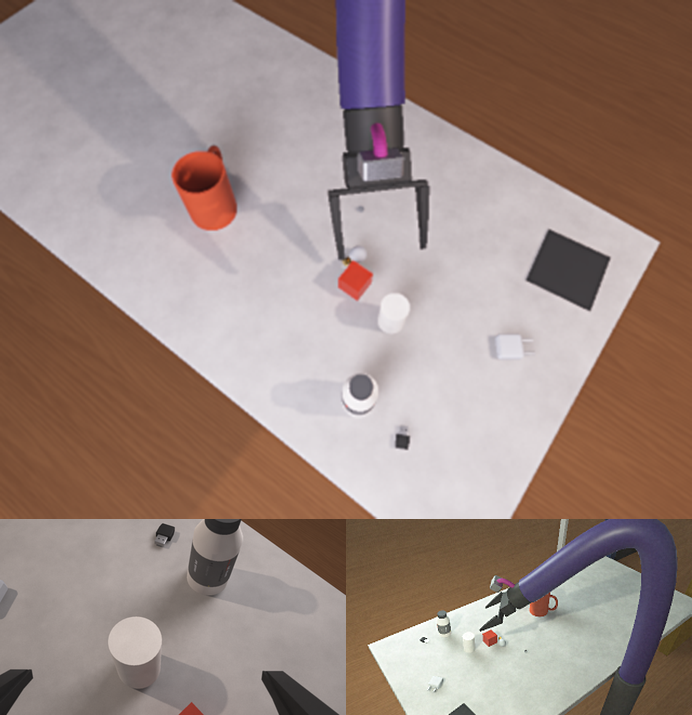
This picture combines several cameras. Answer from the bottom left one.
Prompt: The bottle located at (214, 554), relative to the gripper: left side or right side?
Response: right

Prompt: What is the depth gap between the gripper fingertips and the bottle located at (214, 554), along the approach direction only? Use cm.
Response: approximately 14.3 cm

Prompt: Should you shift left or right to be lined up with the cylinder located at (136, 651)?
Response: left

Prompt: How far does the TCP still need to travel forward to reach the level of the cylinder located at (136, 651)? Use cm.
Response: approximately 7.5 cm

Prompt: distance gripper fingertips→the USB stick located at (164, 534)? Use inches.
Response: approximately 9.4 in

